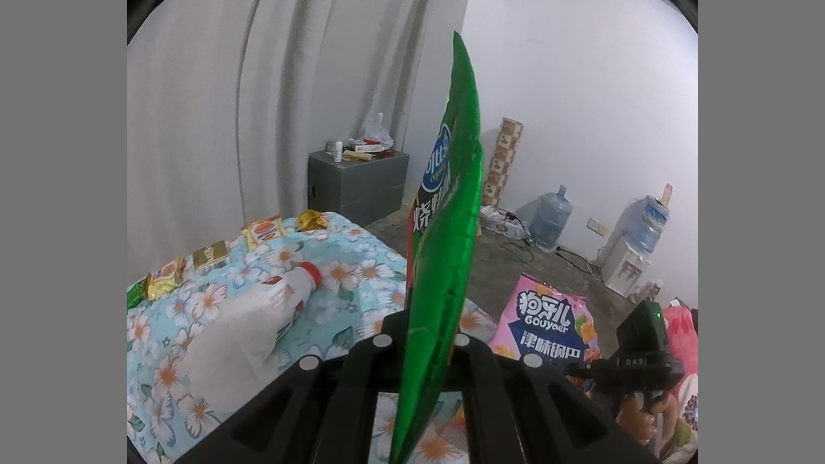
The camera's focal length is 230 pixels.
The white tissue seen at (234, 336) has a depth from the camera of 16 centimetres.
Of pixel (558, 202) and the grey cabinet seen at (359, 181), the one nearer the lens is the grey cabinet seen at (359, 181).
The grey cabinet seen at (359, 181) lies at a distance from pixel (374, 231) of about 34 centimetres.
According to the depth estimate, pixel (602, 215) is 136 centimetres from the camera.
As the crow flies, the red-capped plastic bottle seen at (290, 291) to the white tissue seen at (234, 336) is 9 centimetres.
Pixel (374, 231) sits 141 centimetres from the camera.
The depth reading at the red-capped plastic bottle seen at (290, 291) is 24 centimetres.
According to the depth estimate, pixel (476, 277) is 118 centimetres from the camera.
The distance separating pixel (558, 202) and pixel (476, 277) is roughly 87 centimetres.
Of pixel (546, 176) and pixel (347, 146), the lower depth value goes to pixel (347, 146).
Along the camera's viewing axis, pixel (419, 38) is 117 centimetres out.
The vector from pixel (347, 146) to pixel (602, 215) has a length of 190 centimetres.
